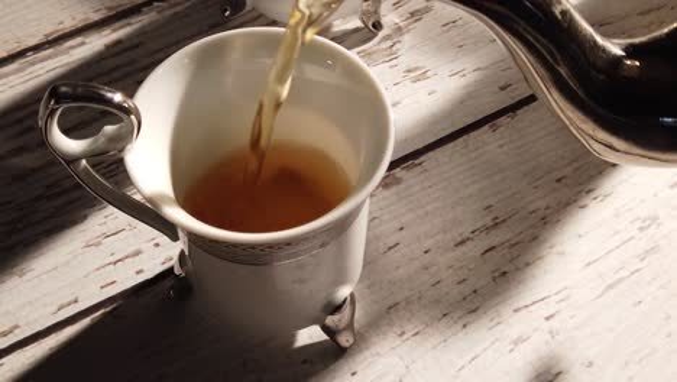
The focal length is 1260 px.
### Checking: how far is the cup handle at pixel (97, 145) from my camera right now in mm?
approximately 361 mm

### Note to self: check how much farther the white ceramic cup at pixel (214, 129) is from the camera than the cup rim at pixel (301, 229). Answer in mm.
approximately 65 mm

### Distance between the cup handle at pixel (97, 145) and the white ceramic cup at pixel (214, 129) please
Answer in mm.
approximately 63 mm

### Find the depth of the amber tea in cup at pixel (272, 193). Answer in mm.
approximately 431 mm

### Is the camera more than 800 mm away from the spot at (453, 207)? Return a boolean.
false

